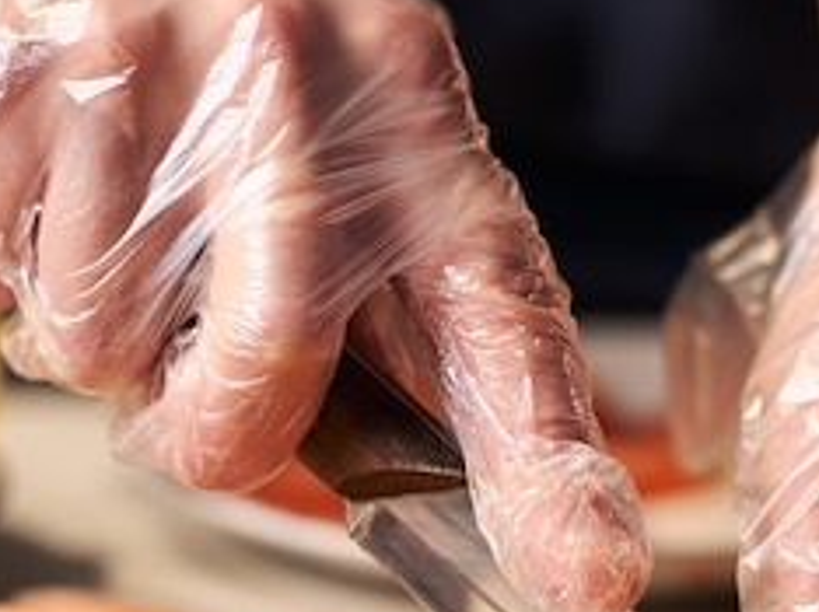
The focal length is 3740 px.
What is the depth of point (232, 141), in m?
0.697
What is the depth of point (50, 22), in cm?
70.0
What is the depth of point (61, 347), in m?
0.714
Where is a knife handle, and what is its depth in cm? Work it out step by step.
Location: (379, 438)
Edges: (323, 400), (460, 487)
Size in pixels = sqrt((460 - 323)**2 + (487 - 400)**2) = 162 px
True size ~ 3.1 cm
Depth = focal length * true size / size in pixels = 3740 * 3.1 / 162 = 71.6 cm
